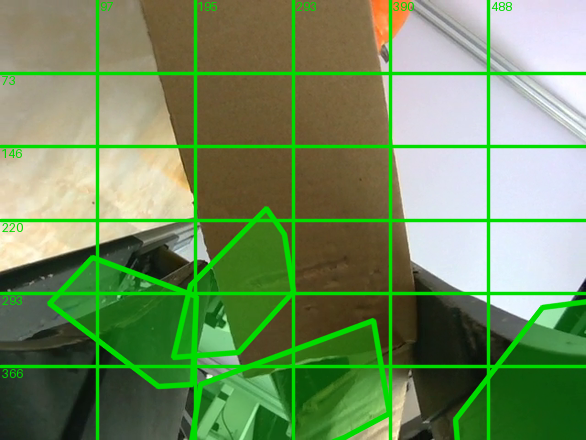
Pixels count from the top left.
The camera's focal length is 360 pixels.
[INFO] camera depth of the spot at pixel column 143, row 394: 8.9 cm
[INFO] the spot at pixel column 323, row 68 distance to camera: 9.3 cm
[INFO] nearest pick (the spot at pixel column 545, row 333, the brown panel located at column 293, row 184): the spot at pixel column 545, row 333
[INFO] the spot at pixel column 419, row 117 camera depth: 88.8 cm
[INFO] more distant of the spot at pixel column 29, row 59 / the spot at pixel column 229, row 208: the spot at pixel column 29, row 59
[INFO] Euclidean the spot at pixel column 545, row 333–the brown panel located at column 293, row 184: 6.7 cm
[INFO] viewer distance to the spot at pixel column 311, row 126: 9.6 cm
